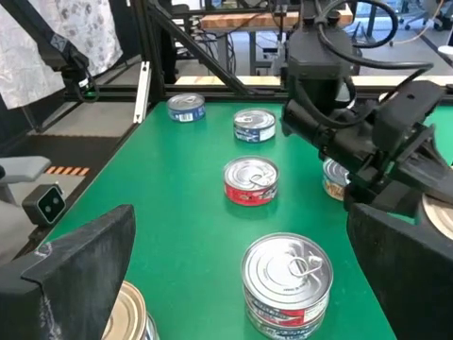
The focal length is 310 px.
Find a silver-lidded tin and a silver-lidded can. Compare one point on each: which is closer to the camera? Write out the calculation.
Silver-lidded tin: pixel (186, 104), depth ≈ 71.5 cm
Silver-lidded can: pixel (287, 265), depth ≈ 29.9 cm
Comparison: 29.9 < 71.5
Closer: silver-lidded can
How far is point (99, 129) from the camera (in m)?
2.472
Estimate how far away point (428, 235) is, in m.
0.081
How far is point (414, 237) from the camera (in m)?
0.078
